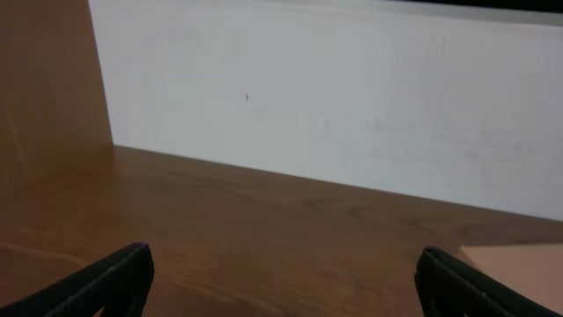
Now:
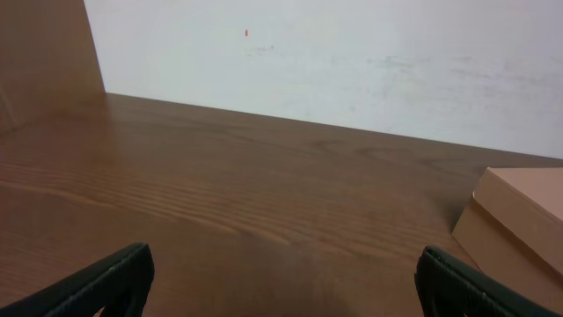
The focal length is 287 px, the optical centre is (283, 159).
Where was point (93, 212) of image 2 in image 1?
hidden
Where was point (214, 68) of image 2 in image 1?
[215, 126]
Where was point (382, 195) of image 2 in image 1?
[369, 260]
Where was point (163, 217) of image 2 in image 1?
[165, 284]
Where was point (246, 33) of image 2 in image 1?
[247, 96]
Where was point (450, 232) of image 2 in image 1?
hidden
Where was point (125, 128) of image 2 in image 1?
[131, 184]
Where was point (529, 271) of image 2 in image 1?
out of view
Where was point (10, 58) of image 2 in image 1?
[31, 123]
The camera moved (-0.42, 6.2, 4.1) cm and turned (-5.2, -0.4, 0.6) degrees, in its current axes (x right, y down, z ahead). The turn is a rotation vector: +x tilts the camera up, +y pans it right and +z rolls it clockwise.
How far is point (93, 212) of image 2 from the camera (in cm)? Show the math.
In image 1: hidden, so can't triangulate
Estimated depth ~ 34.7 cm
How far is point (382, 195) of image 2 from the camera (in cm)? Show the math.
In image 1: (369, 260)
Lens distortion: small
Corrected for the turn = (369, 260) rotated by (5.2, 0.4, -0.6) degrees = (370, 231)
Shift in y = 231 - 195 = 36 px
Pixels from centre = 231 - 159 = 72 px
Depth = (focal length * move down - pixels from centre * move ahead) / shift = (287 * 6.2 - 72 * 4.1) / 36 = (1779.4 - 295.2) / 36 = 1484.2 / 36 = 41.2 cm
